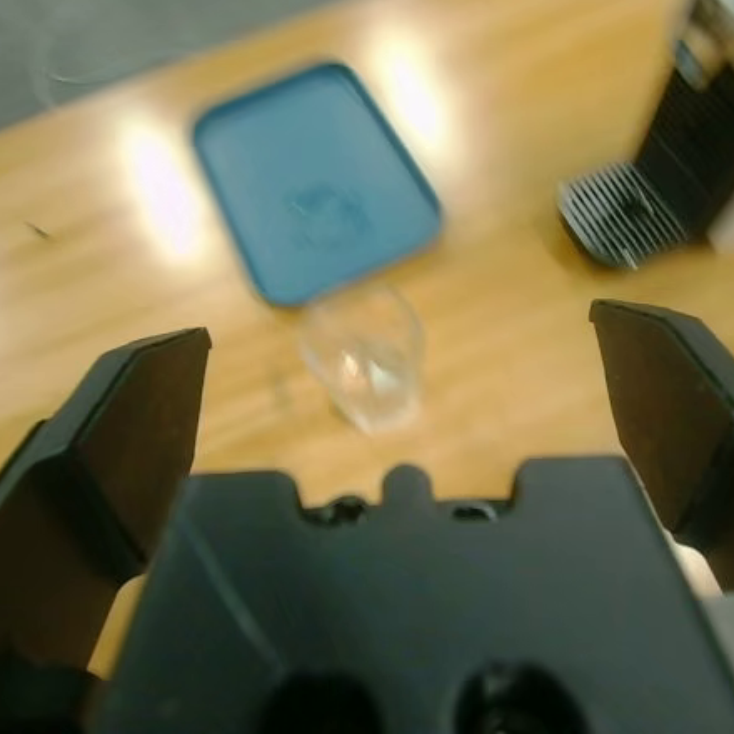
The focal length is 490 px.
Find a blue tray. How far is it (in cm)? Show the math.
Location: (324, 199)
Endpoints: (226, 220), (399, 141)
Size in pixels = sqrt((399 - 226)^2 + (220 - 141)^2) = 190 px
Physical size ≈ 16.9 cm
Depth = focal length * physical size / size in pixels = 490 * 16.9 / 190 = 43.6 cm
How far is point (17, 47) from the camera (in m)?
1.715
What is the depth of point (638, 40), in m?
0.473
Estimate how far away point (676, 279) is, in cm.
37.9
